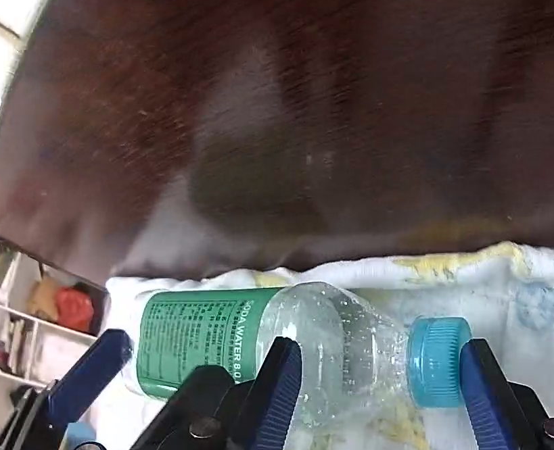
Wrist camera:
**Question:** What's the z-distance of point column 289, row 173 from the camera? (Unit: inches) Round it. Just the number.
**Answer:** 5

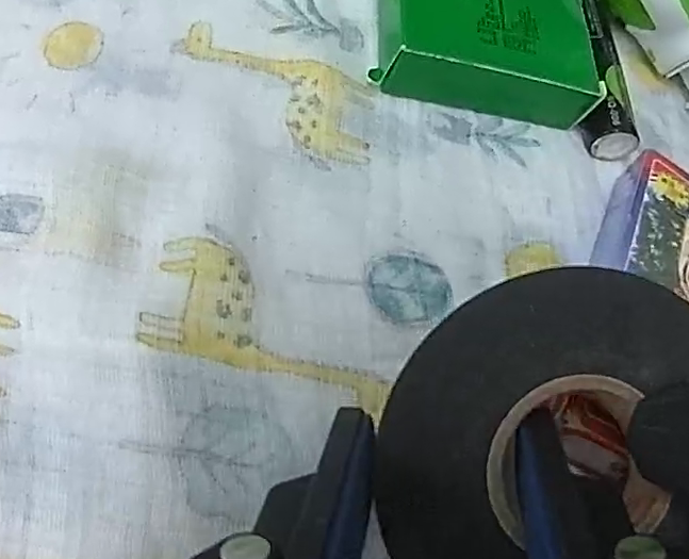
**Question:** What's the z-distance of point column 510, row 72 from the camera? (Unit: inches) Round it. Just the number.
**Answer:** 6

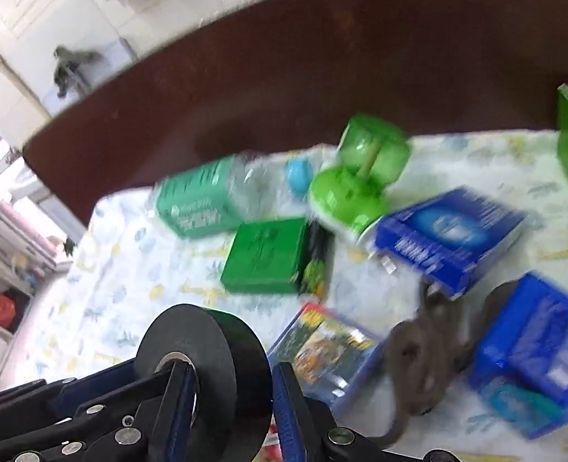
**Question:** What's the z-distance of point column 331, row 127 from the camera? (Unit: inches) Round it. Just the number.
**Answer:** 11

